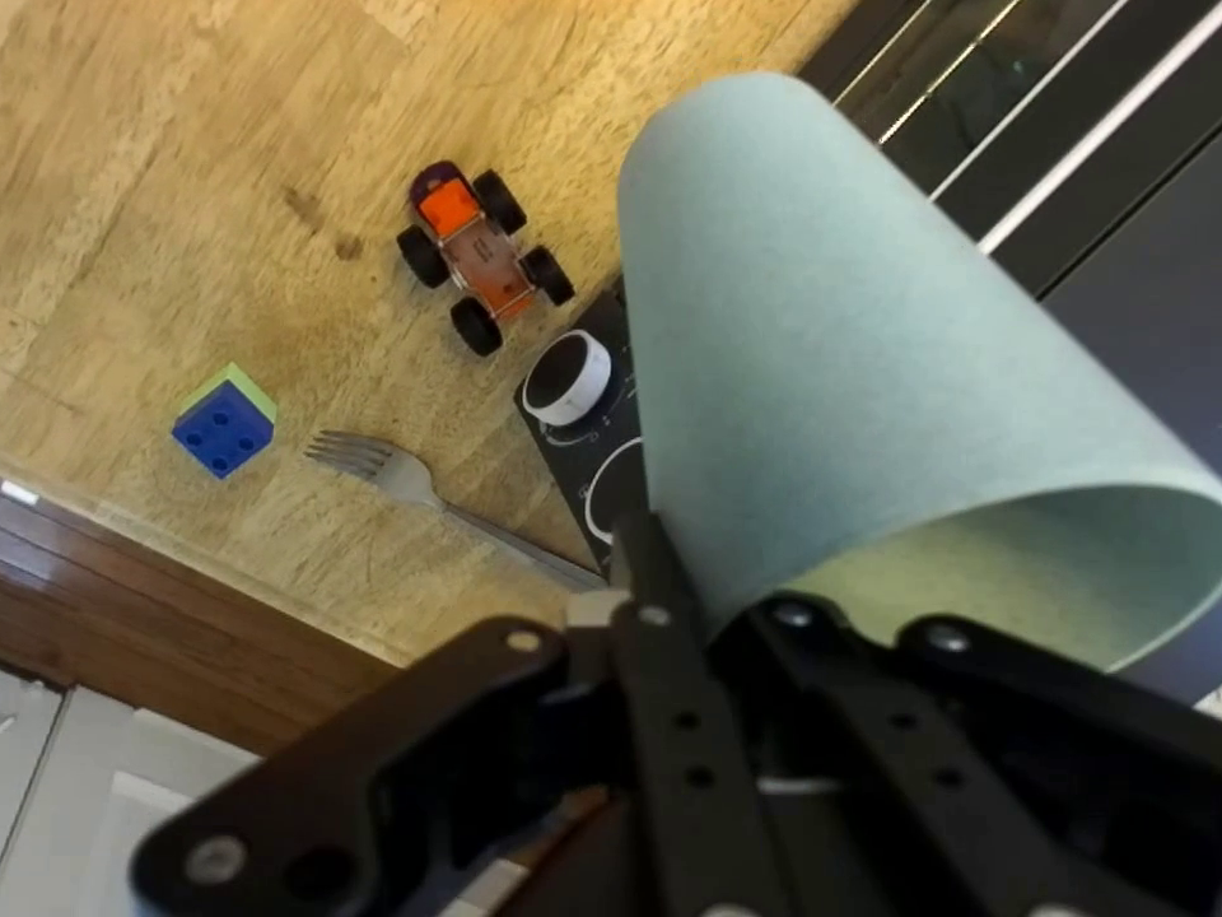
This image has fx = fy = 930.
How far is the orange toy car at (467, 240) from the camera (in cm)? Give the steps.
True span ≈ 7.5 cm
Edges: (420, 173), (516, 311)
Span in the image = √((516 − 420)² + (311 − 173)²) = 168 px
Distance from the camera = focal length × true span ÷ span in the image = 930 × 7.5 ÷ 168 = 41.5 cm
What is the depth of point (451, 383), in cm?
47.9
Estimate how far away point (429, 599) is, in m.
0.548
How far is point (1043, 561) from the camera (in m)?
0.169
